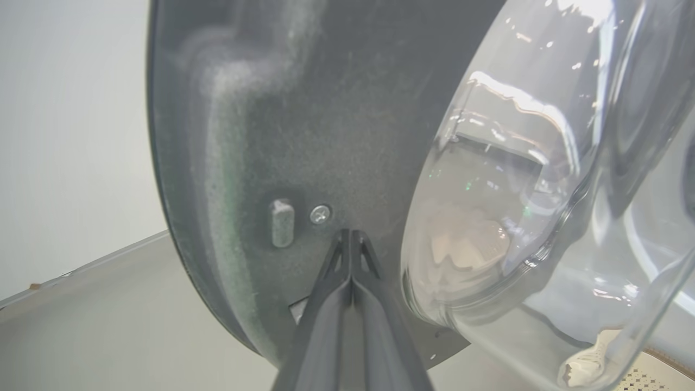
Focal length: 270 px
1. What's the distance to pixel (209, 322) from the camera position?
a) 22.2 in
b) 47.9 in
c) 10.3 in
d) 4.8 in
a
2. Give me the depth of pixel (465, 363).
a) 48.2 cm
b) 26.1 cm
a
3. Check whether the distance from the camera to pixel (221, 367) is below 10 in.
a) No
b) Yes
a
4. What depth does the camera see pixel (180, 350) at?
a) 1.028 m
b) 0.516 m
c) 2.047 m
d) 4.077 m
b
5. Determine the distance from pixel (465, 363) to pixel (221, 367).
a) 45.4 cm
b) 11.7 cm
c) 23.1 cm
a
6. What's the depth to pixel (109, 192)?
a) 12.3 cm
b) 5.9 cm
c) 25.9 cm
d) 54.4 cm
d
